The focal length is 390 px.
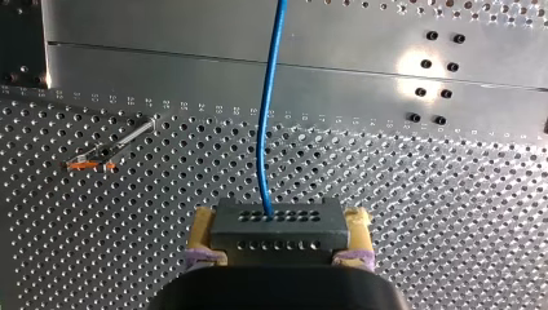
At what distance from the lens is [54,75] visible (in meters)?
0.433

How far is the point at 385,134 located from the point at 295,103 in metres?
0.114

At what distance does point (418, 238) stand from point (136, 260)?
366mm

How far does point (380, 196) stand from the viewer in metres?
0.483

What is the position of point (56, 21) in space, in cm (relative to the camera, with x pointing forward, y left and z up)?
(41.6, 23.4, 15.4)

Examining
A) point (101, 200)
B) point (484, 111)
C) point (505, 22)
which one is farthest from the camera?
point (101, 200)

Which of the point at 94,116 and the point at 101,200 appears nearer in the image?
the point at 94,116

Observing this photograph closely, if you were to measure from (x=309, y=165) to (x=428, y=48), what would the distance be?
0.185 metres

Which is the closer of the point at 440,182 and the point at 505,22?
the point at 505,22

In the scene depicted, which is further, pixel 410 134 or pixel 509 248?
pixel 509 248

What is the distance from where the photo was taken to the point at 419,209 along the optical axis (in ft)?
1.607

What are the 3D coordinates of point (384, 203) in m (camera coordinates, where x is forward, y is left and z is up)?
(0.486, -0.136, -0.047)

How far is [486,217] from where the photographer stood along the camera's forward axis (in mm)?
495

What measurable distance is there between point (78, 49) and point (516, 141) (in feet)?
1.676

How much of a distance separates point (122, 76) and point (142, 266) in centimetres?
24.4

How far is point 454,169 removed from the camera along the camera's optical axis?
0.473 metres

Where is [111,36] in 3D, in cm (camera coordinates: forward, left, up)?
(42.1, 17.7, 13.9)

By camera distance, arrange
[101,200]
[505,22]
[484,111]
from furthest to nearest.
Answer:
[101,200] > [484,111] > [505,22]

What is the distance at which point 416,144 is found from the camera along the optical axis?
46.3 cm

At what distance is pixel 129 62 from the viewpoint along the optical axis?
0.430 metres

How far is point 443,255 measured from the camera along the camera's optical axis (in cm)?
51.2

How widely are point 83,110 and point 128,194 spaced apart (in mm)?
110

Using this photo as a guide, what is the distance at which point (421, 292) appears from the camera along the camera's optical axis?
52.7cm
